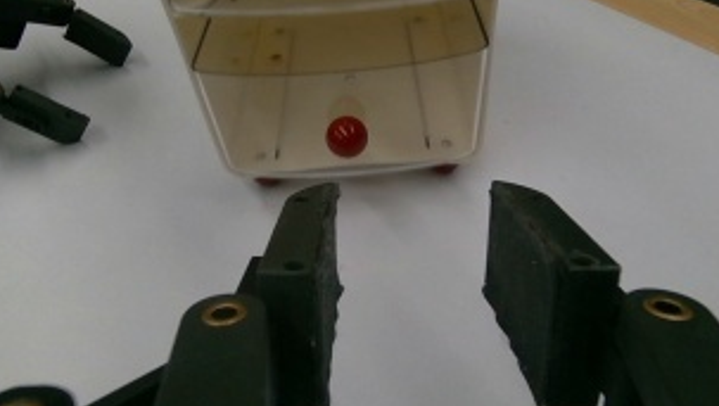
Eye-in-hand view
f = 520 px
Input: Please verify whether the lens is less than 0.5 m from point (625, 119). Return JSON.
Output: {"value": true}
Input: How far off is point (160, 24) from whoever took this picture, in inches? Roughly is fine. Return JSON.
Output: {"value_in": 16}
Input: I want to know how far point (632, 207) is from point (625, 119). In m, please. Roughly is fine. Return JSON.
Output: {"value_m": 0.07}
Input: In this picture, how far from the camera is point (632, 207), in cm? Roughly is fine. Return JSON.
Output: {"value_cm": 25}
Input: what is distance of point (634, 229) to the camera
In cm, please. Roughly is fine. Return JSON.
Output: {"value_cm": 24}
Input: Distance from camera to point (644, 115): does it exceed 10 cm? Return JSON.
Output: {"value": true}
